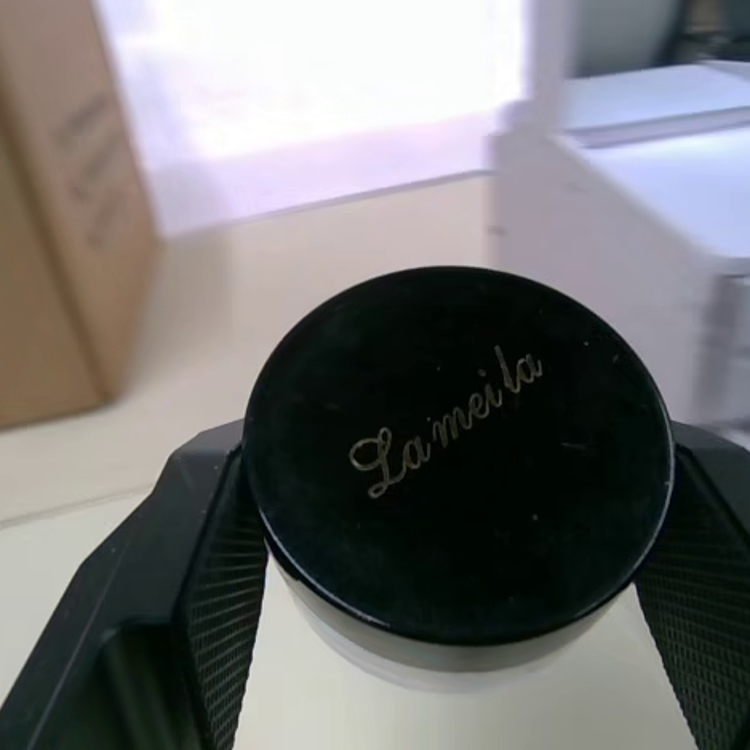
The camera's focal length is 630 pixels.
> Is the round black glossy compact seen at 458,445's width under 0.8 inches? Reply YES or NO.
NO
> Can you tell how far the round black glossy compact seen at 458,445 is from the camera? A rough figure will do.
3 inches
